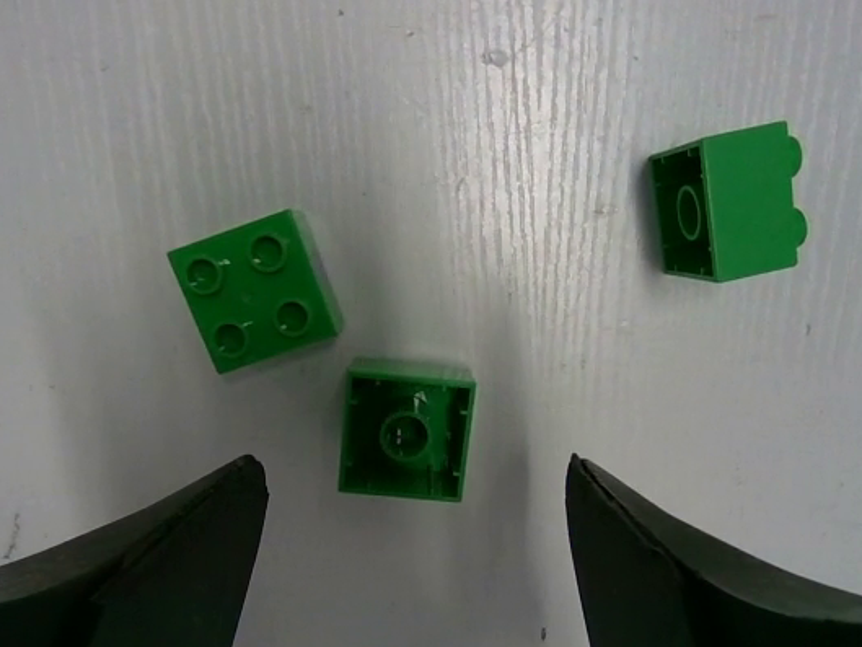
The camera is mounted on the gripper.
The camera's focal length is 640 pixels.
Which way would a fan aimed from the small green lego at (409,408) at the small green studded plastic brick at (253,281) push the air, right or left as seen by the camera?
Options: right | left
left
After swapping the positions of the small green lego at (409,408) and the small green studded plastic brick at (253,281) in an editor, which side of the small green lego at (409,408) is the small green studded plastic brick at (253,281) on, right or left?
Options: right | left
right
If the gripper ignored the item closer to the image's bottom edge, which of the small green lego at (409,408) or the small green studded plastic brick at (253,281) would it pick?
Options: the small green lego | the small green studded plastic brick
the small green studded plastic brick
